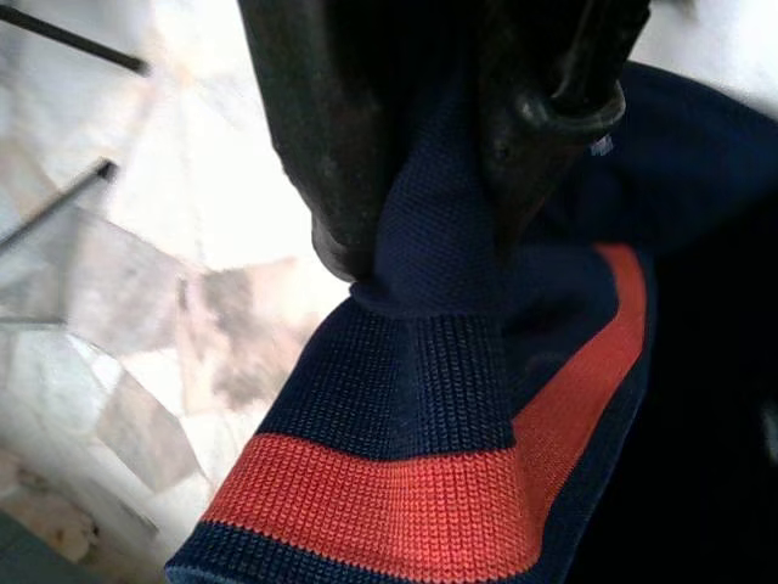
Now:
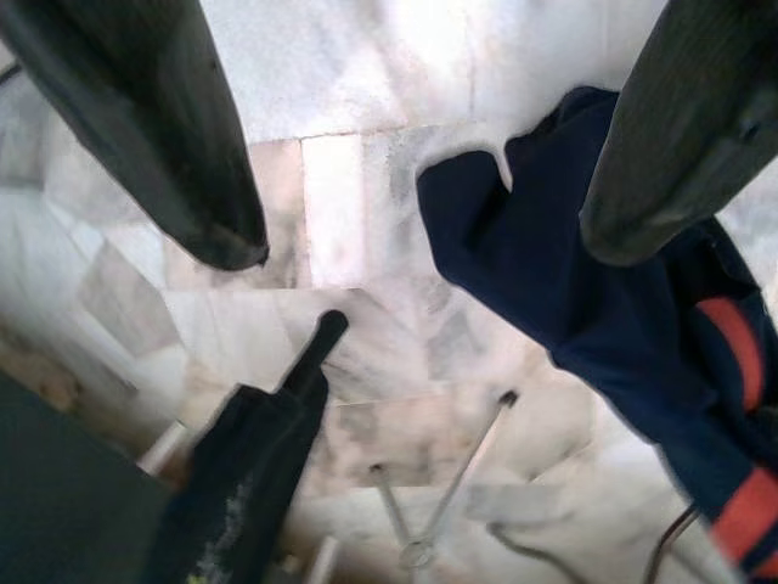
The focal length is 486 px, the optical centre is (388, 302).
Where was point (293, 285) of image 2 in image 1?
hidden
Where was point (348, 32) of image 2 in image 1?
hidden
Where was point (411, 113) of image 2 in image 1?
hidden
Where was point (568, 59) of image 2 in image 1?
hidden
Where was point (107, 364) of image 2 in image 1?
[125, 500]
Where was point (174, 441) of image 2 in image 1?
hidden
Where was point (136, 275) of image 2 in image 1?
[154, 403]
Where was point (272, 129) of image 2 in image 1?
[282, 244]
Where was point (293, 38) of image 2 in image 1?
hidden
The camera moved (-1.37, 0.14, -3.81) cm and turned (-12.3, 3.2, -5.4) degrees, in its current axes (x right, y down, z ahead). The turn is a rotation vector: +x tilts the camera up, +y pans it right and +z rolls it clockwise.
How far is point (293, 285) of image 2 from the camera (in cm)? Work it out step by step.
In image 1: hidden, so can't triangulate
Depth by eye ~ 96.3 cm
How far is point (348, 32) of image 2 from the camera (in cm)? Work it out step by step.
In image 1: hidden, so can't triangulate
Depth by eye ~ 70.5 cm
